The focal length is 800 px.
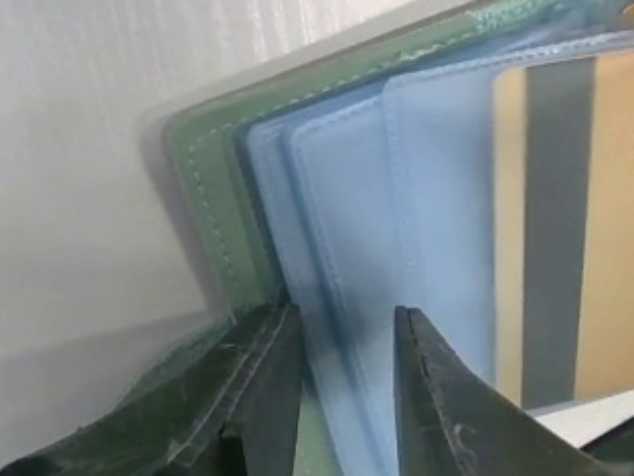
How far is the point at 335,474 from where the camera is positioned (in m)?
0.18

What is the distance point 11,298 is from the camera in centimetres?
13.1

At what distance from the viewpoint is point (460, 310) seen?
0.532 ft

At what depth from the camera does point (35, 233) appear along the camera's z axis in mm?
129

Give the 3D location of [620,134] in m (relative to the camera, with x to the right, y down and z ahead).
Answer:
(0.056, -0.019, 0.144)

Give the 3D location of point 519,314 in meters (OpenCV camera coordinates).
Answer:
(0.042, 0.016, 0.165)

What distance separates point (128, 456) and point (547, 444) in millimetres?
42

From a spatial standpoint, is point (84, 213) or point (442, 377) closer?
point (442, 377)

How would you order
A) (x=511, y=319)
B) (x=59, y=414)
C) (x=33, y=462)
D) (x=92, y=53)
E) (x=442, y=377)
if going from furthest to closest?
1. (x=511, y=319)
2. (x=59, y=414)
3. (x=92, y=53)
4. (x=442, y=377)
5. (x=33, y=462)

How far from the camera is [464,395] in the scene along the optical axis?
9.5 cm

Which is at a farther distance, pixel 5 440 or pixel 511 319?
pixel 511 319

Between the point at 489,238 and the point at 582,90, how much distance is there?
33 millimetres

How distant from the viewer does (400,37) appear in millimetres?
140

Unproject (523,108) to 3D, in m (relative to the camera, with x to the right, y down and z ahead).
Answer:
(0.036, -0.023, 0.140)

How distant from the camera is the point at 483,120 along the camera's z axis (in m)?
0.14

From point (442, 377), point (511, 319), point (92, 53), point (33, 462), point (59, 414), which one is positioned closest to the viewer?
point (33, 462)

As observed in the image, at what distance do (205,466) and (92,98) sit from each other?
0.227 feet

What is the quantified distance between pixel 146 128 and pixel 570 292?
91 mm

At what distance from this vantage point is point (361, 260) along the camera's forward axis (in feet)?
0.49

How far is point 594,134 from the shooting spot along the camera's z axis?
14.4 cm

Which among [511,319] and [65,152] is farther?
[511,319]
